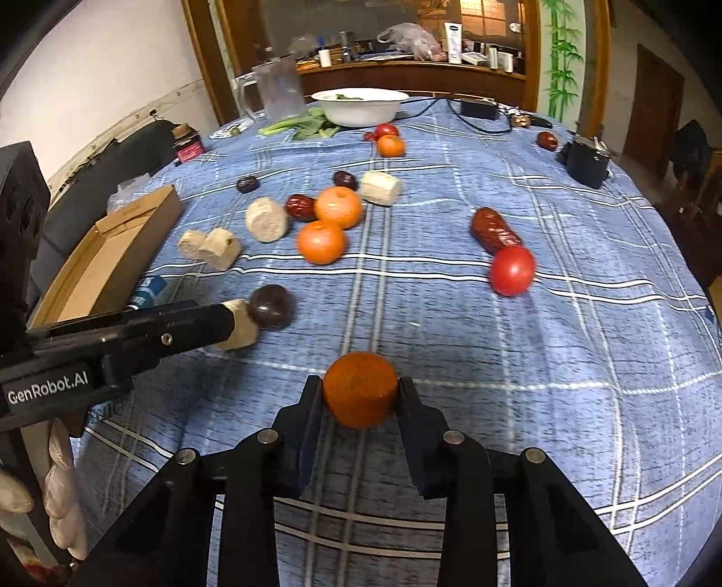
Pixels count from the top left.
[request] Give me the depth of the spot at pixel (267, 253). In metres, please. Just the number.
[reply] 0.208
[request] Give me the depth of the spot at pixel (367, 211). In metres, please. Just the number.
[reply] 0.224
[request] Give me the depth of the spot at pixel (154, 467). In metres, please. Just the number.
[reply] 0.112
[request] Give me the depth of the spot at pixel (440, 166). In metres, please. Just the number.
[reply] 0.252
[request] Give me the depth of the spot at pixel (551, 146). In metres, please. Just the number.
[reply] 0.287
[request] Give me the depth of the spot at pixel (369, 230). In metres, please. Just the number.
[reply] 0.208
